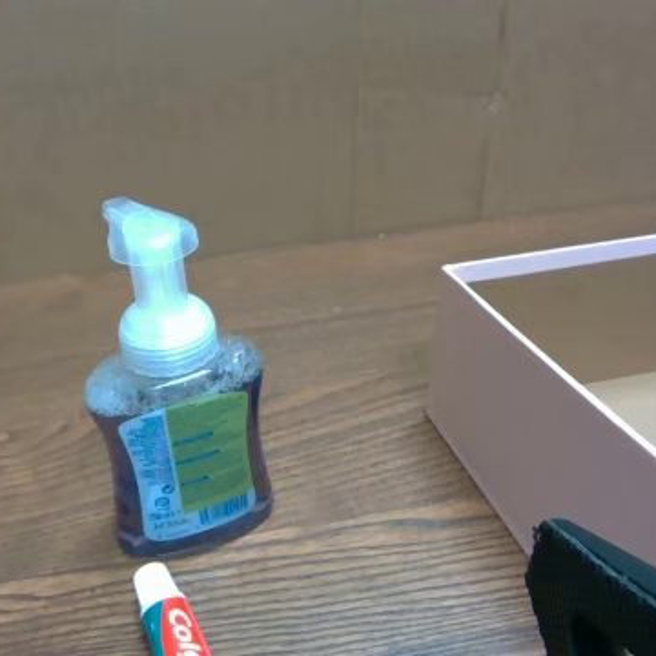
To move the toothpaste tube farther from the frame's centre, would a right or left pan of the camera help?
right

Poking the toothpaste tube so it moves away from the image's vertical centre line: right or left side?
right

